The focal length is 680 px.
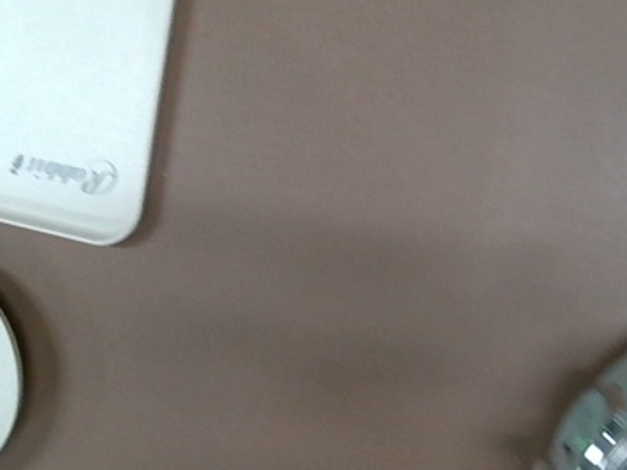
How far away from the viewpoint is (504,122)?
1.518 feet

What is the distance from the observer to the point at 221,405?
53.2cm

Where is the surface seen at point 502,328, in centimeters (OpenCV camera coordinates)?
(13.4, 6.6, 46.7)

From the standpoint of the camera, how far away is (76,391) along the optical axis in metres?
0.568

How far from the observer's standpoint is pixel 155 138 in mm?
537

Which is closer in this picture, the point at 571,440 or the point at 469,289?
the point at 571,440

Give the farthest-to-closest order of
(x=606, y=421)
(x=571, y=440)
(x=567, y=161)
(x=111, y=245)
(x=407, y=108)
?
(x=111, y=245) → (x=407, y=108) → (x=567, y=161) → (x=571, y=440) → (x=606, y=421)

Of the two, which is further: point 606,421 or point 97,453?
point 97,453

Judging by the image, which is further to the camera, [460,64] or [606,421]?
[460,64]

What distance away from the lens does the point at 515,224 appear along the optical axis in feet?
1.518

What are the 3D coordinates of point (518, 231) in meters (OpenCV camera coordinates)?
(0.142, -0.003, 0.462)

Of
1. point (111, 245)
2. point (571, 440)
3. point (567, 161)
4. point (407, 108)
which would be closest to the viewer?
point (571, 440)

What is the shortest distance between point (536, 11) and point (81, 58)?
1.086 ft

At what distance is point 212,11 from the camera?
521mm

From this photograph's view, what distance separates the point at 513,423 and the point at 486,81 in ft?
0.791

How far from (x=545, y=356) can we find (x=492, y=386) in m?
0.044

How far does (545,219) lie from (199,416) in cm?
30.2

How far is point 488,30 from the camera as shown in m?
0.464

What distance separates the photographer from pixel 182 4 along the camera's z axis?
527 millimetres

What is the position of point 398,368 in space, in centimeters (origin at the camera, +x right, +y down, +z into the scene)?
(6.2, 9.8, 49.0)

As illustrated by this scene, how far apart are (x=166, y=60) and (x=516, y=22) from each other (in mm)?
253

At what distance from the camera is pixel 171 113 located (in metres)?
0.533

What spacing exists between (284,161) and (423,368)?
18.1cm
